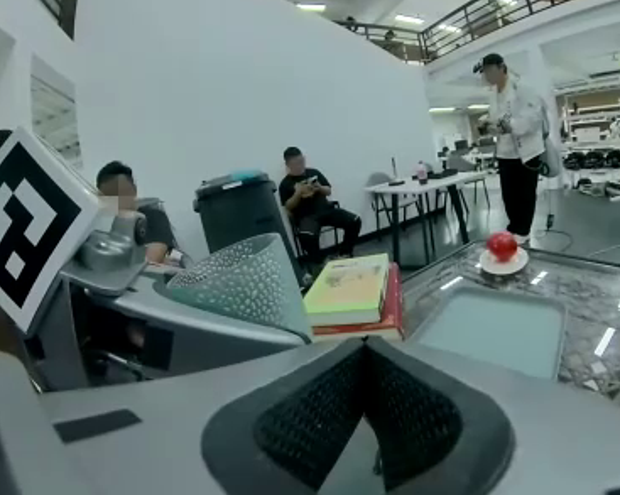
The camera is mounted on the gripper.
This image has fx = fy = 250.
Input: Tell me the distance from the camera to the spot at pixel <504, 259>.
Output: 0.53 m.
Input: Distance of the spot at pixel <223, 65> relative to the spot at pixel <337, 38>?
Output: 1.35 m.
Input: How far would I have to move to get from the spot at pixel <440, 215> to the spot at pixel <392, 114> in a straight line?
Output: 1.53 m.
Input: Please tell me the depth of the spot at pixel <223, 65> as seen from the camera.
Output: 2.05 m.
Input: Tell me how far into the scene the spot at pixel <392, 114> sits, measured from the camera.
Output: 2.82 m.
